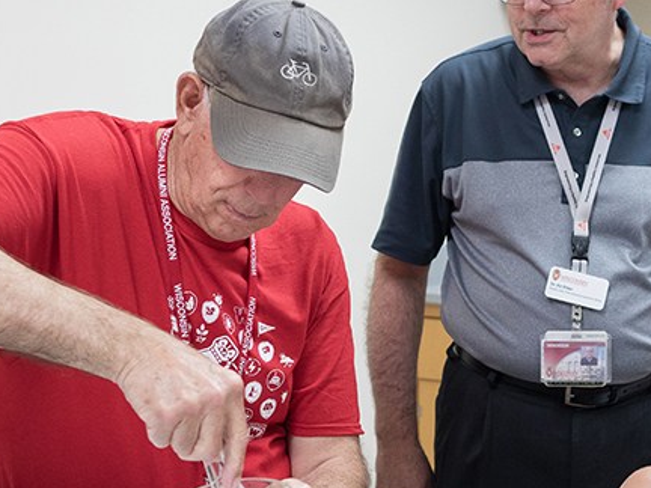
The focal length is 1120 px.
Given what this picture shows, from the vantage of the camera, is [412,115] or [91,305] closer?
[91,305]

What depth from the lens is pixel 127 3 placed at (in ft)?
7.48

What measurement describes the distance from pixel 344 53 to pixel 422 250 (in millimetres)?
732

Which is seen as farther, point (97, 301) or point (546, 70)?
point (546, 70)

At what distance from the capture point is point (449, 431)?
2003 millimetres

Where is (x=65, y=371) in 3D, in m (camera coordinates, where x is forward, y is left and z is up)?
(1.35, 0.30, -0.15)

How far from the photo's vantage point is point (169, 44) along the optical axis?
2375mm

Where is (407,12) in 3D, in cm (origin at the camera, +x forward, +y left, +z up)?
(306, -23, 63)

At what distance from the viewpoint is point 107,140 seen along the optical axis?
1.45 m

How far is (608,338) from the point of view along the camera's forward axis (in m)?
1.80

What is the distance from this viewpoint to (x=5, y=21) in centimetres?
205

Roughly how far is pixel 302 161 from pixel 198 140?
16cm

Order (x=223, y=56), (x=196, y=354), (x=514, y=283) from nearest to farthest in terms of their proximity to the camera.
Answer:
(x=196, y=354)
(x=223, y=56)
(x=514, y=283)

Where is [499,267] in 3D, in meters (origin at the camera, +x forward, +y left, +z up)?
(1.90, -0.30, -0.04)

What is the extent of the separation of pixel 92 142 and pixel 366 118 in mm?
1559

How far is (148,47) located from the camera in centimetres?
233

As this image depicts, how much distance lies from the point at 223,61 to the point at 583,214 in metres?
0.77

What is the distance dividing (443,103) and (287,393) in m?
0.72

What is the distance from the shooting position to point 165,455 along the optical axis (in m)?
1.37

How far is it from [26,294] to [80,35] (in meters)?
1.20

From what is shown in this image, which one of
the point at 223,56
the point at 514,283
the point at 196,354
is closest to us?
the point at 196,354

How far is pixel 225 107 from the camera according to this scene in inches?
51.6

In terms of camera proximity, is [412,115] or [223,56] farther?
[412,115]
